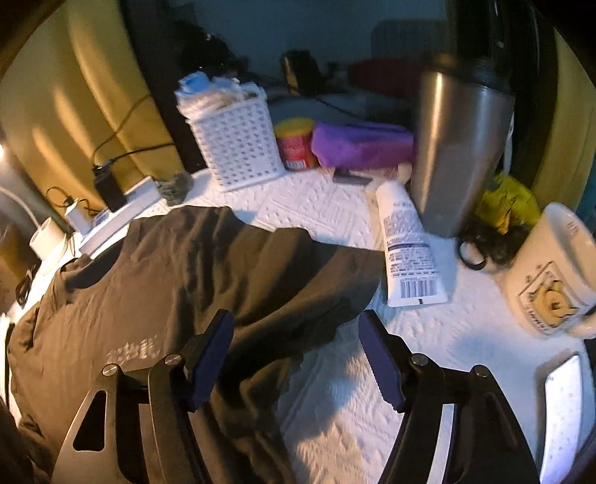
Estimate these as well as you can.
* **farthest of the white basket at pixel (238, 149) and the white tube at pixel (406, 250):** the white basket
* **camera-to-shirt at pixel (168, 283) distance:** 20.1cm
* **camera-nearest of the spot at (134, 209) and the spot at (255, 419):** the spot at (255, 419)
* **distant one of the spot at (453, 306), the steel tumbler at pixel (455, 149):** the spot at (453, 306)
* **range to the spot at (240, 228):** 24.2cm
